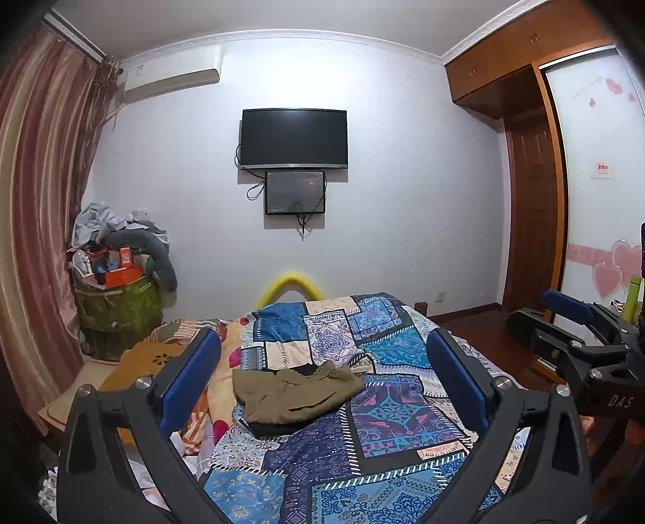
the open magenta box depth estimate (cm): open magenta box not found
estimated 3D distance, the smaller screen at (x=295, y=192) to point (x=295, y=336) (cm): 102
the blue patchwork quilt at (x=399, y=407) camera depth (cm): 46
